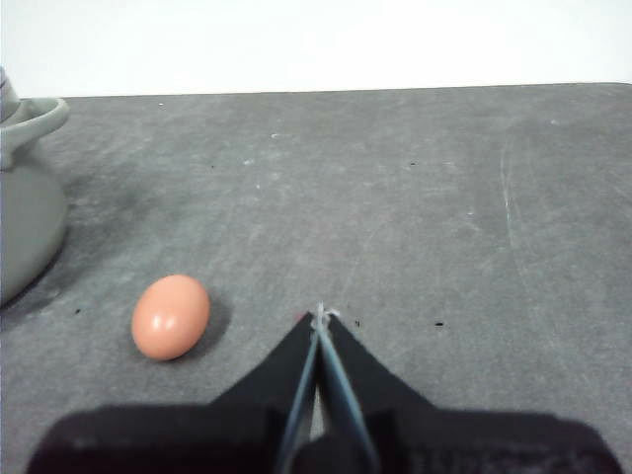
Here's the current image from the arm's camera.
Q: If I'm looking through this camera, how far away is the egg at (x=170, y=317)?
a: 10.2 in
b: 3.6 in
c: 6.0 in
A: a
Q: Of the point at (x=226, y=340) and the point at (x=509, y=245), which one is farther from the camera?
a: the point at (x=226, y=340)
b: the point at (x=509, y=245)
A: b
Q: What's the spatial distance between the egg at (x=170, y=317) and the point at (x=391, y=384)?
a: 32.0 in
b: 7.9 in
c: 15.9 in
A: b
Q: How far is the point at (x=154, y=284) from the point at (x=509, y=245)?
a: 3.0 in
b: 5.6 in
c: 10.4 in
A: c
